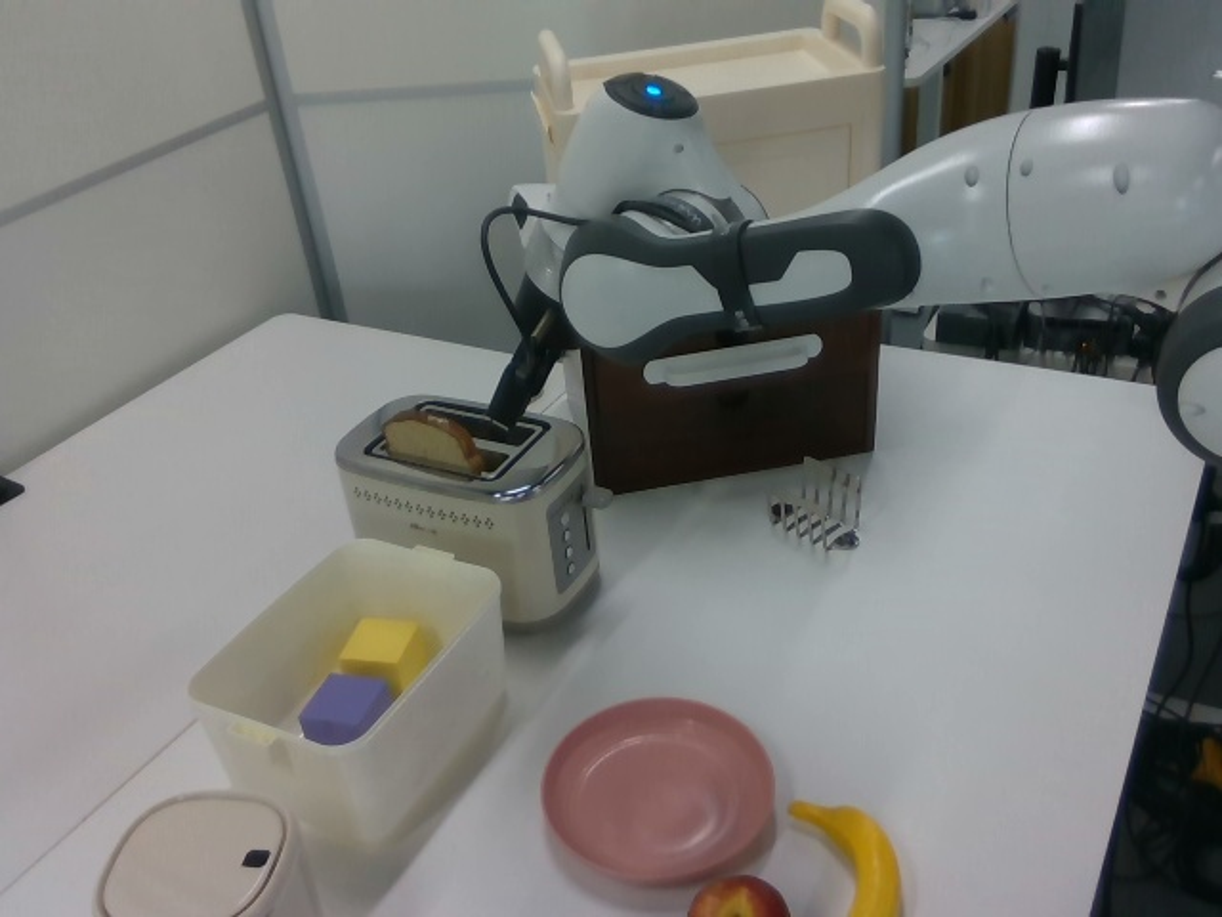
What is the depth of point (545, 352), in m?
0.976
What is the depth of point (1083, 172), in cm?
62.3
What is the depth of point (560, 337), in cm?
96.3
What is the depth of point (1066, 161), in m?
0.629
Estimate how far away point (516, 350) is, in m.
1.004
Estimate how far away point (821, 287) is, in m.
0.701
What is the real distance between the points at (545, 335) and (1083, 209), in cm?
45.8
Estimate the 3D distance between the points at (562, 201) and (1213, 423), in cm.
48.5
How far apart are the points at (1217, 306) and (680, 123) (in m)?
0.384
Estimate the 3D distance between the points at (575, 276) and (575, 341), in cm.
19.0
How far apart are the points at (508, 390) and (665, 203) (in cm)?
23.6
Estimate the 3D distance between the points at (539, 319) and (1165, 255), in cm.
48.8
